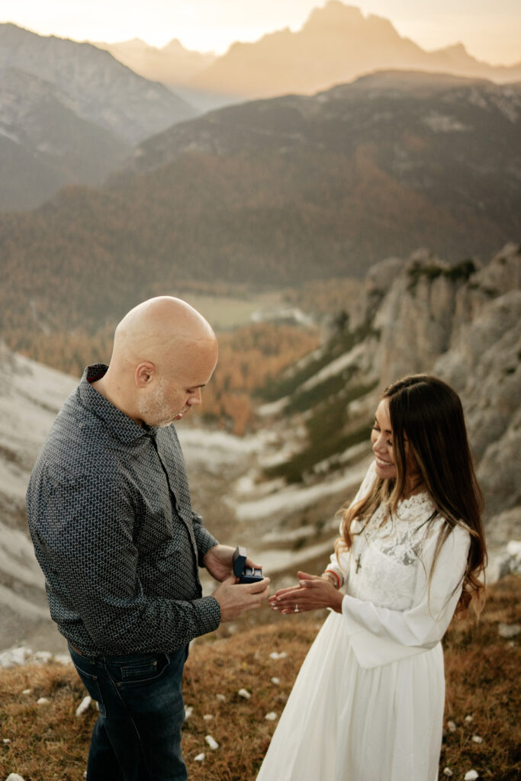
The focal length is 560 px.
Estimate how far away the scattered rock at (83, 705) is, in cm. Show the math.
Edges: (90, 696), (77, 717)
Actual size ~ 16.4 cm
Size in the image = sqrt((90 - 77)**2 + (717 - 696)**2) = 25 px
Distance from the camera = focal length * actual size / size in the image = 560 * 16.4 / 25 = 367.4 cm
